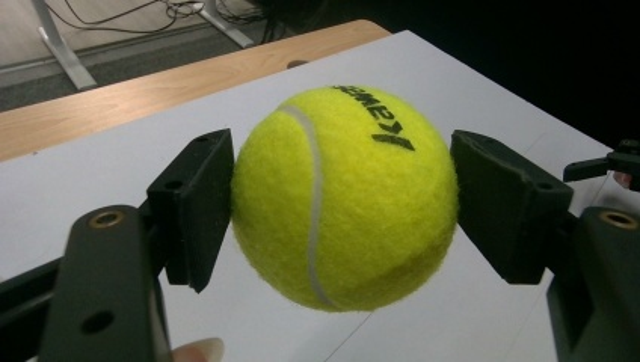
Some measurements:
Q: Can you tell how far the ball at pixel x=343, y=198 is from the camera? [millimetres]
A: 65 millimetres.
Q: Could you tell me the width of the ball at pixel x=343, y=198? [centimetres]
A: 6 centimetres.
